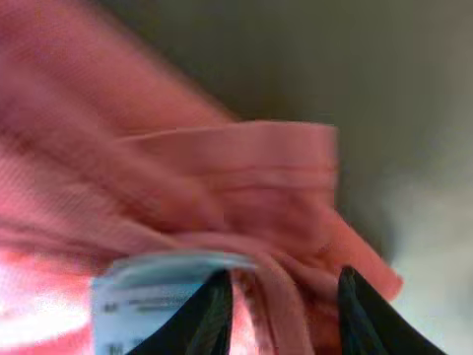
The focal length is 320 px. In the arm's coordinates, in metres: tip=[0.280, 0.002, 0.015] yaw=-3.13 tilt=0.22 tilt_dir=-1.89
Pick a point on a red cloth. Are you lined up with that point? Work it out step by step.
Red cloth: pixel (121, 173)
Spot straight below the gripper: (279, 263)
Error right in the image: about -0.054 m
Error up in the image: about 0.033 m
Image right, in the arm's axes = (cos(yaw), sin(yaw)) = (cos(-3.13), sin(-3.13)) = (-1.000, -0.012)
Image up, in the arm's axes = (-sin(yaw), cos(yaw)) = (0.012, -1.000)
Move = error right * image right + error up * image up = -0.054 * (-1.000, -0.012) + 0.033 * (0.012, -1.000) = (0.054, -0.032) m
New position = tip + move = (0.280, 0.002) + (0.054, -0.032) = (0.334, -0.030) m
Length of the move = sqrt(0.054^2 + (-0.032)^2) = 0.063 m
Lined up (within 0.02 m)? 0.063 >= 0.02, so no
